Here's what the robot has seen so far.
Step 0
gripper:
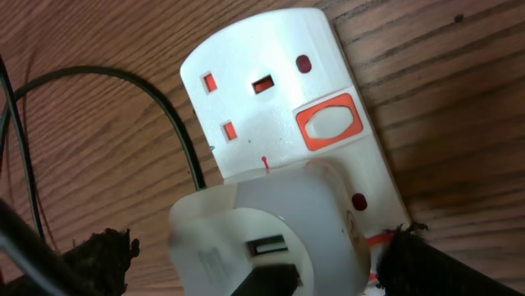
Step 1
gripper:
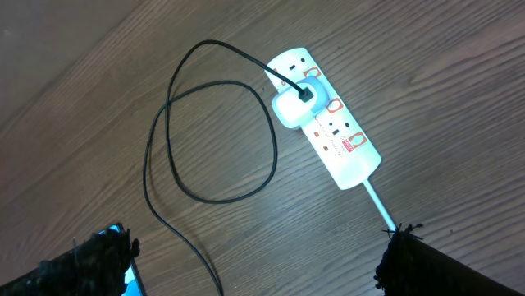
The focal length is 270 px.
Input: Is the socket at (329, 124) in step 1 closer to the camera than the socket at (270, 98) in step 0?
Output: Nope.
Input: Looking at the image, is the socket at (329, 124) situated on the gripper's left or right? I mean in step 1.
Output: right
